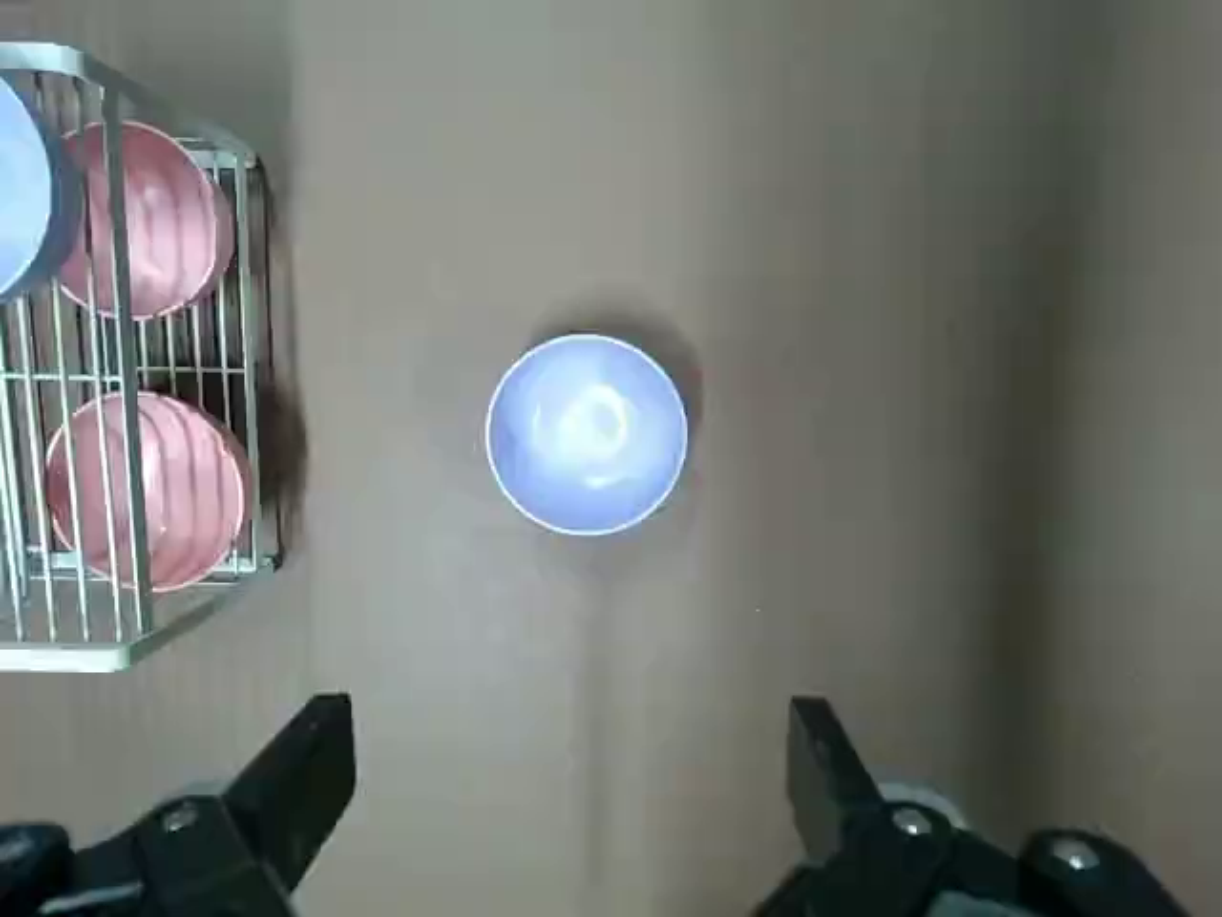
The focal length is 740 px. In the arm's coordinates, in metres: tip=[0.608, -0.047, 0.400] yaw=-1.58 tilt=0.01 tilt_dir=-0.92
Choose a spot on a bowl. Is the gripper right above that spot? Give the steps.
Bowl: pixel (587, 419)
Going straight down, the gripper lands at: (609, 474)
Offset right in the picture ≈ -0.015 m
Offset up in the picture ≈ 0.039 m
Picture right, in the arm's axes = (cos(yaw), sin(yaw)) = (cos(-1.58), sin(-1.58)) = (-0.009, -1.000)
Picture up, in the arm's axes = (-sin(yaw), cos(yaw)) = (1.000, -0.009)
Move = offset right × picture right + offset up × picture up = -0.015 × (-0.009, -1.000) + 0.039 × (1.000, -0.009) = (0.039, 0.015) m
New position = tip + move = (0.608, -0.047) + (0.039, 0.015) = (0.647, -0.032) m
Distance to move = √(0.039² + 0.015²) = 0.042 m
Lined up (within 0.02 m)? 0.042 ≥ 0.02, so no
